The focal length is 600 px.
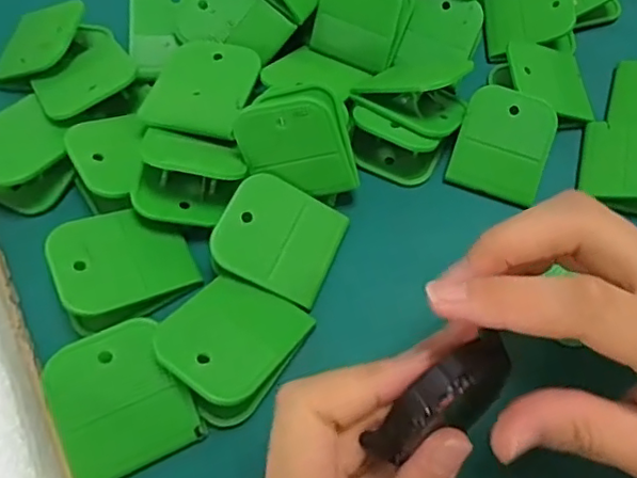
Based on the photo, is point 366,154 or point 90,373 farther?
point 366,154

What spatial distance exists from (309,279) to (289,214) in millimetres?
31

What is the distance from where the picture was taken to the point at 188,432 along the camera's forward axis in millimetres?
278

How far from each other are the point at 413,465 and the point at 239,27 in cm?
23.5

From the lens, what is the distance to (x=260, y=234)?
29.0cm

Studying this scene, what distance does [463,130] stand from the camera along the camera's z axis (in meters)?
0.301

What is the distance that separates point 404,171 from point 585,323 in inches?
6.57

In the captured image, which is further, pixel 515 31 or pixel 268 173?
pixel 515 31

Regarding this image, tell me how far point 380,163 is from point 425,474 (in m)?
0.164

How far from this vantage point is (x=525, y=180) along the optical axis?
29.6cm

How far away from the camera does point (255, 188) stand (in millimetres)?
292

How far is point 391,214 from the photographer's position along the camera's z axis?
31.3 centimetres

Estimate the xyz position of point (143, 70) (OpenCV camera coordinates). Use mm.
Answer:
(-91, -92, 334)

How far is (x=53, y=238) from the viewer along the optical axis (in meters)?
0.291

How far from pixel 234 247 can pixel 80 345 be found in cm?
6.7

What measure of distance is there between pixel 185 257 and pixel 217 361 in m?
0.062

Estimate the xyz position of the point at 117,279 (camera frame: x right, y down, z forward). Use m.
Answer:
(-0.084, 0.014, 0.293)

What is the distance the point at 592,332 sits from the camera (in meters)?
0.162

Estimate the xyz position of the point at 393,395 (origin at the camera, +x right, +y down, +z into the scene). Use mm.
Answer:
(25, 46, 195)

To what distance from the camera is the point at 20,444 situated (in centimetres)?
26.0

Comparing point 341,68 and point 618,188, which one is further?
point 341,68
